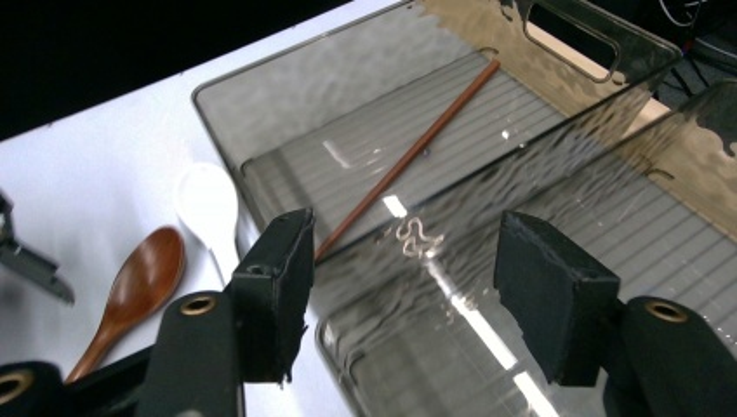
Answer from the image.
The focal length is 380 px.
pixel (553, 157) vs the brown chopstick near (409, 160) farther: brown chopstick near (409, 160)
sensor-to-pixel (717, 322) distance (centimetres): 20.6
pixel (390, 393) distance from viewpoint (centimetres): 20.2
